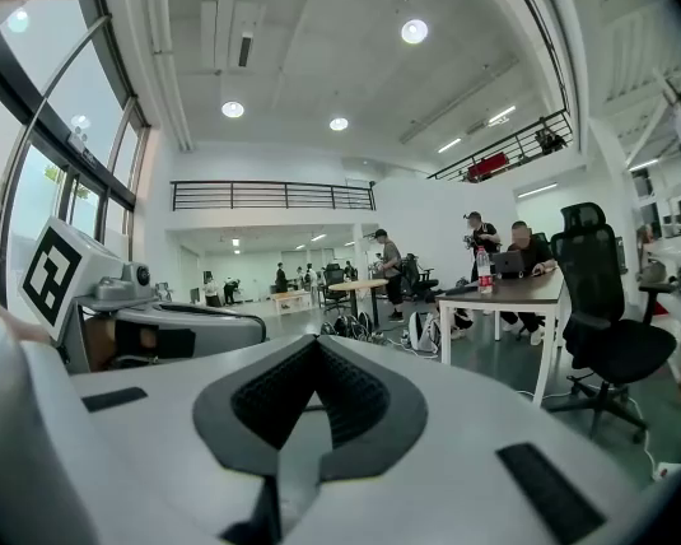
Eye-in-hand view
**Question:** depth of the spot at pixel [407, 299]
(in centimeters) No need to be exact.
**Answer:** About 494 cm

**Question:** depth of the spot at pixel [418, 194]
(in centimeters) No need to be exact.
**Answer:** About 486 cm

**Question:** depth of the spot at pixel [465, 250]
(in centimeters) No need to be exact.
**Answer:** About 409 cm

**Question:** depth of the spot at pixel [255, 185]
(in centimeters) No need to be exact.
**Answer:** About 472 cm

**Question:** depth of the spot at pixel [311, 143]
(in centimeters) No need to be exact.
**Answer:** About 544 cm

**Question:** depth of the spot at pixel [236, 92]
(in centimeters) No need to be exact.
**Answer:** About 333 cm

